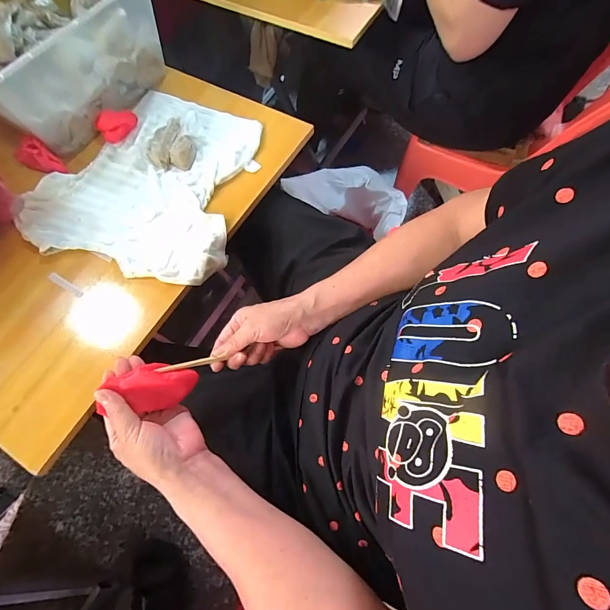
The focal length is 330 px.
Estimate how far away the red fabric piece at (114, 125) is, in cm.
51.6
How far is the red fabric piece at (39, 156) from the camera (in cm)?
49.4
